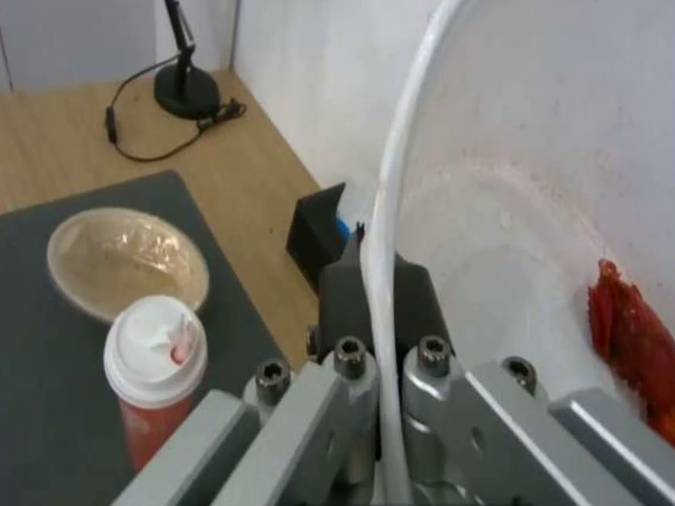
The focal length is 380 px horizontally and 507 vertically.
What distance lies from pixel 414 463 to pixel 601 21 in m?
0.167

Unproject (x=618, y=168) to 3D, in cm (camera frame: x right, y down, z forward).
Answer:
(14.1, -3.2, 19.1)

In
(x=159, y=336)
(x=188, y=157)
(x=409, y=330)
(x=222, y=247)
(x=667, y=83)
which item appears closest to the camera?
(x=409, y=330)

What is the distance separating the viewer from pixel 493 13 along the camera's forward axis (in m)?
0.153

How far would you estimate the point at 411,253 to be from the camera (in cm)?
17.6

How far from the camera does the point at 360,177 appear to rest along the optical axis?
2.210ft

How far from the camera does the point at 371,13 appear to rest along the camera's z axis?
69.8 cm

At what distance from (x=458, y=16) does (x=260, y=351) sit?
53.7 centimetres

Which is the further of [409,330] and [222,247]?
[222,247]

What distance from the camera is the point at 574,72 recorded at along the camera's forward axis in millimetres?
179

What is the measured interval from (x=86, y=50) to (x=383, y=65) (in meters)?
0.990

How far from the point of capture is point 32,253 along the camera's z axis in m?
0.566

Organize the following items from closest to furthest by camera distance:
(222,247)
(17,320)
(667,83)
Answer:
(667,83) → (17,320) → (222,247)

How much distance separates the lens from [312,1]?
79.8cm

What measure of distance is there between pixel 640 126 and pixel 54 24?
4.508 ft

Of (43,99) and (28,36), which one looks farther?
(28,36)

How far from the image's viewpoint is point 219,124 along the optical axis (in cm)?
89.3

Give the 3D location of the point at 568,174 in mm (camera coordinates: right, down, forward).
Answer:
(121, -31, 200)

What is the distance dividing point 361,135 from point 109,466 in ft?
1.930

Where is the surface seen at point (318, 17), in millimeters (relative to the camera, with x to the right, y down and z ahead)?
(-40, -367, 794)

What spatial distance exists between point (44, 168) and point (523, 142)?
770 mm

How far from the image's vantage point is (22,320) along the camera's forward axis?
0.512 meters

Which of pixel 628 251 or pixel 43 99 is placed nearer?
pixel 628 251
